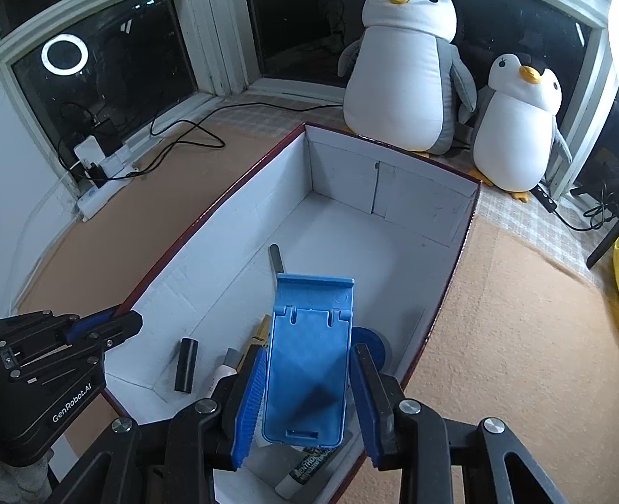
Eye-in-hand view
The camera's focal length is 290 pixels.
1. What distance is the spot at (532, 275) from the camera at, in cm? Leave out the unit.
27.1
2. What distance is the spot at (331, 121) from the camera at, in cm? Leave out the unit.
47.9
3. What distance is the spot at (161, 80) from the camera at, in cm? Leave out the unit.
49.1
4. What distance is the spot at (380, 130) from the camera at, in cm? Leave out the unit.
37.5
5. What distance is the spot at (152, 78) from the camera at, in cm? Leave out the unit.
46.8
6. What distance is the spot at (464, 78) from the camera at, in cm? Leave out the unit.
29.3
